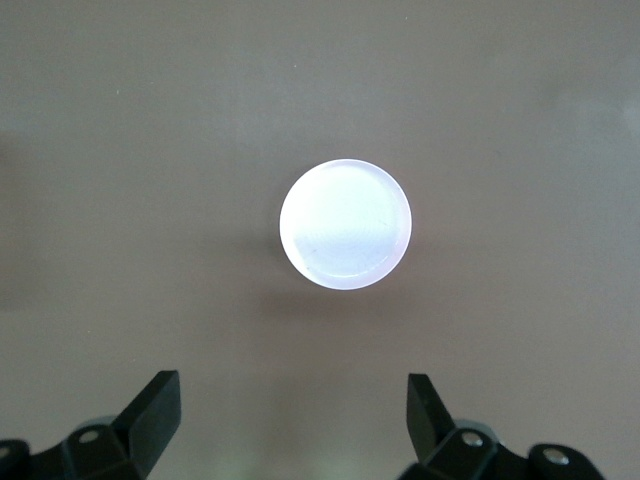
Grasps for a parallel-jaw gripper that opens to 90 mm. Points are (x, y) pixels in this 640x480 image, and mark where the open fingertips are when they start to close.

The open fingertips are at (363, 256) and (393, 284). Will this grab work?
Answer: Yes

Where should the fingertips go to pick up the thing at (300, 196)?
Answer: [[370, 211], [422, 208]]

